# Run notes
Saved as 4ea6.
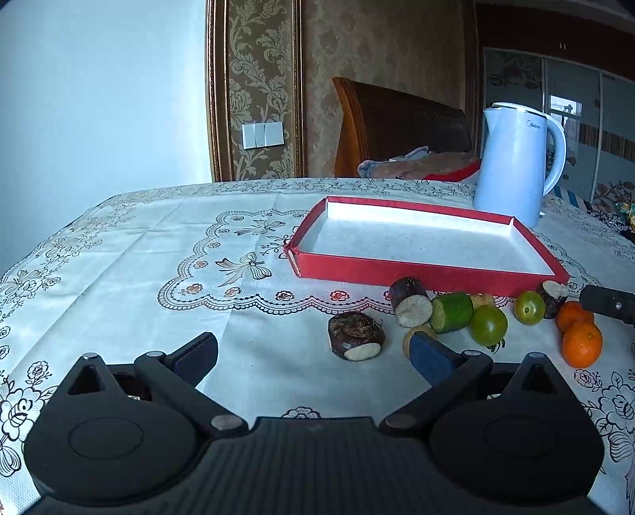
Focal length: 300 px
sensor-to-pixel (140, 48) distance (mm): 620
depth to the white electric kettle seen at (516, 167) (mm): 437
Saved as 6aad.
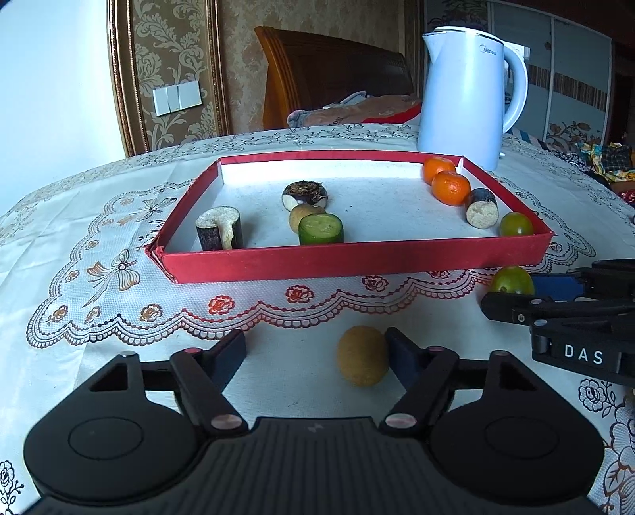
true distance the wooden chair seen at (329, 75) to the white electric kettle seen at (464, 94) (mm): 1158
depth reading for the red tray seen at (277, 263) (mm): 193
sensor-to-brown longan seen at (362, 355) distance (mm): 133
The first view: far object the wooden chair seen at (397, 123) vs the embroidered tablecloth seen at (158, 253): wooden chair
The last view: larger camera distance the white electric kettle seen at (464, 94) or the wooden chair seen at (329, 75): wooden chair
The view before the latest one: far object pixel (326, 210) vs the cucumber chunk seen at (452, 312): pixel (326, 210)
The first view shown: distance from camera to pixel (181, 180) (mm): 891
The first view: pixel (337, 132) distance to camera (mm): 1312
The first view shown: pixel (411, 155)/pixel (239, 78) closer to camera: pixel (239, 78)
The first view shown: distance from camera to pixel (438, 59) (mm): 1792
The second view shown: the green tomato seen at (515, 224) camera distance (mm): 217
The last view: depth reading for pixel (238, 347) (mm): 129
